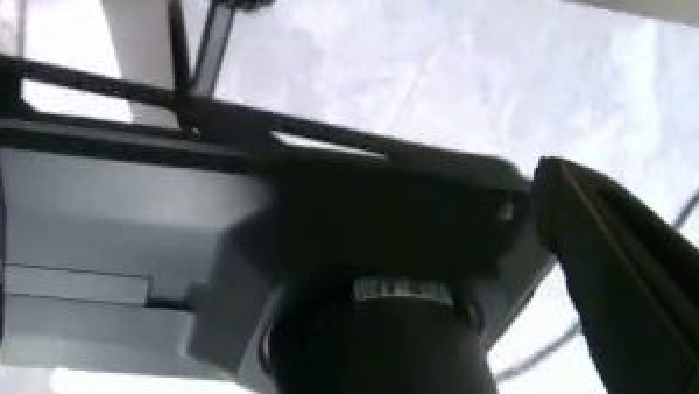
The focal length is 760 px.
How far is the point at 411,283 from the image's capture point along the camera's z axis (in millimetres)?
308

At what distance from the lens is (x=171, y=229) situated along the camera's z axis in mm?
271

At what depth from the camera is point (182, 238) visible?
275mm

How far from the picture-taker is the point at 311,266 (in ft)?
0.970

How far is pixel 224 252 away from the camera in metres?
0.283

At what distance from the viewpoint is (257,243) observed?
285 mm

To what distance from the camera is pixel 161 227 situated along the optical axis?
269mm
